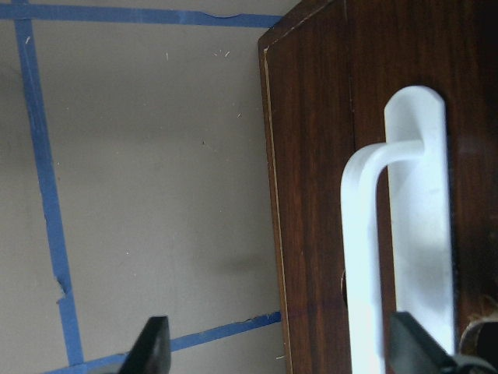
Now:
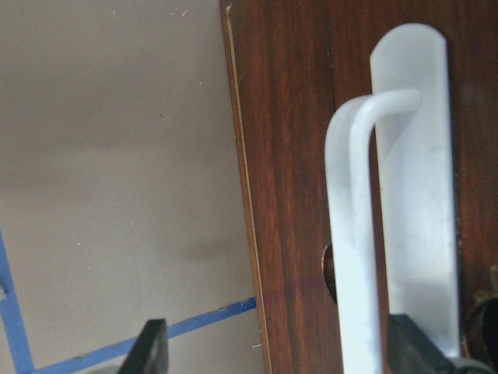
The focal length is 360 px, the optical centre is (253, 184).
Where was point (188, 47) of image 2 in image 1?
[229, 84]
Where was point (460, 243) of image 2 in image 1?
[456, 273]
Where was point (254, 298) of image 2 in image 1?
[279, 312]
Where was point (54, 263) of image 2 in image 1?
[105, 269]
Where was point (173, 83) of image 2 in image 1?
[215, 115]
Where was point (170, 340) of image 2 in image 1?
[199, 345]
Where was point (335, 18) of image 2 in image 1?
[357, 71]
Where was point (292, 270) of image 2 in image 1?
[315, 288]
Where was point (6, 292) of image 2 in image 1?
[65, 292]
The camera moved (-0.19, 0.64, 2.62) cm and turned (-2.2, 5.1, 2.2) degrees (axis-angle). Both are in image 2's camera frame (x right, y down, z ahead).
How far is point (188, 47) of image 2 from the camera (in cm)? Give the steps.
Match in image 1: (229, 84)
Lens distortion: small
With the camera's turn undone = (229, 84) rotated by (2.2, -5.1, -2.2) degrees = (192, 69)
Parallax in y = 69 - 47 = 22 px
Pixels from centre = 69 - 184 = -115 px
Depth = (focal length * move down - pixels from centre * move ahead) / parallax = (360 * 0.64 - (-115) * 2.62) / 22 = (230.4 - (-301.3)) / 22 = 531.7 / 22 = 24.2 cm
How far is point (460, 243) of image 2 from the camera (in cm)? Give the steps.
Match in image 1: (456, 273)
Lens distortion: small
With the camera's turn undone = (456, 273) rotated by (2.2, -5.1, -2.2) degrees = (417, 248)
Parallax in x = 417 - 460 = -43 px
Pixels from centre = 417 - 253 = 164 px
Depth = (focal length * move right - pixels from centre * move ahead) / parallax = (360 * (-0.19) - 164 * 2.62) / (-43) = (-68.4 - 429.68) / (-43) = -498.08 / (-43) = 11.6 cm
